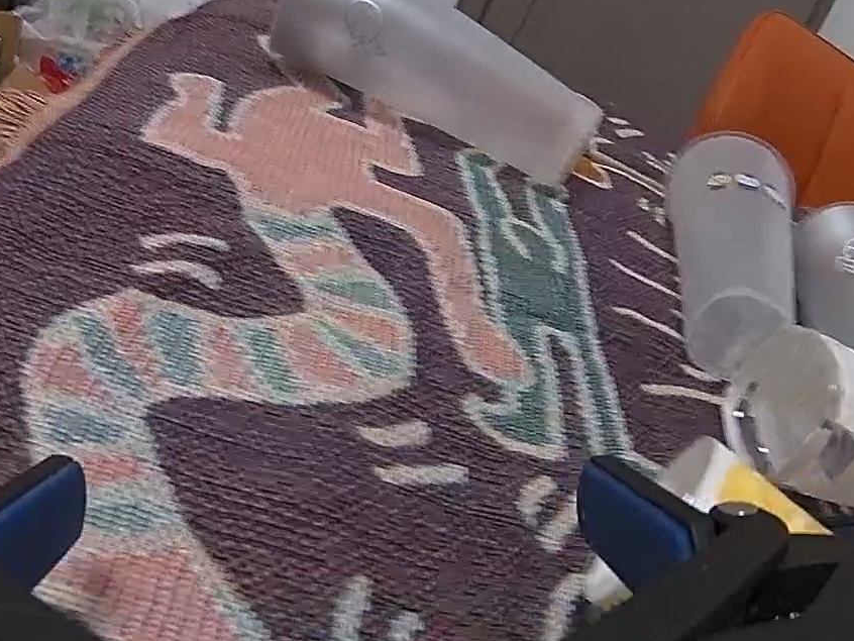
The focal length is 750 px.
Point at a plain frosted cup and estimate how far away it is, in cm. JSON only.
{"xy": [355, 21], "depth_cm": 39.0}
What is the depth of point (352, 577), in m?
0.191
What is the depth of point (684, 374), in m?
0.329
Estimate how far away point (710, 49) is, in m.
1.660
